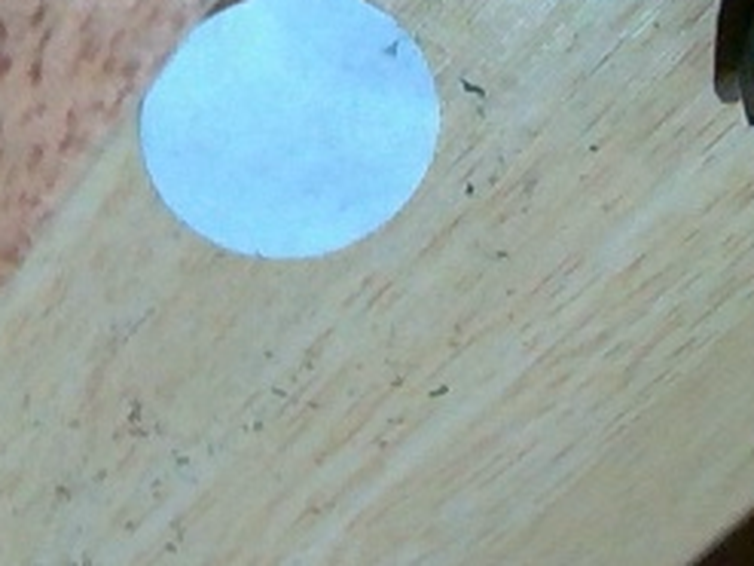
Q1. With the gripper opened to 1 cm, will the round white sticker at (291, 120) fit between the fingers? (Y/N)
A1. N

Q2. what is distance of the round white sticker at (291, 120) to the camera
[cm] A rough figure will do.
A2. about 10 cm

